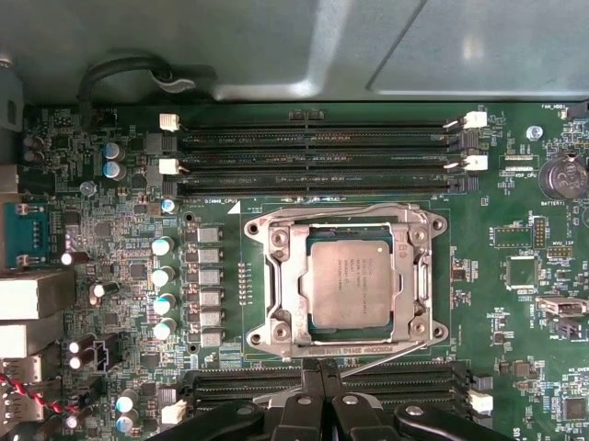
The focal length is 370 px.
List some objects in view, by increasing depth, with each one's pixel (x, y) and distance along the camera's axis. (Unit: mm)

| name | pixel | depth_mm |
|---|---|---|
| red black twisted wire | [19, 388] | 144 |
| black cable | [158, 67] | 146 |
| cylindrical capacitor | [76, 346] | 169 |
| cylindrical capacitor | [99, 289] | 170 |
| cylindrical capacitor | [72, 422] | 171 |
| cylindrical capacitor | [86, 356] | 172 |
| cylindrical capacitor | [112, 170] | 172 |
| cylindrical capacitor | [111, 152] | 173 |
| cylindrical capacitor | [169, 206] | 173 |
| cylindrical capacitor | [77, 257] | 174 |
| cylindrical capacitor | [161, 277] | 174 |
| cylindrical capacitor | [165, 303] | 174 |
| cylindrical capacitor | [161, 246] | 174 |
| cylindrical capacitor | [167, 327] | 175 |
| cylindrical capacitor | [129, 398] | 175 |
| cylindrical capacitor | [125, 423] | 176 |
| metal CPU socket | [347, 284] | 177 |
| cylindrical capacitor | [87, 188] | 178 |
| green motherboard | [161, 201] | 181 |

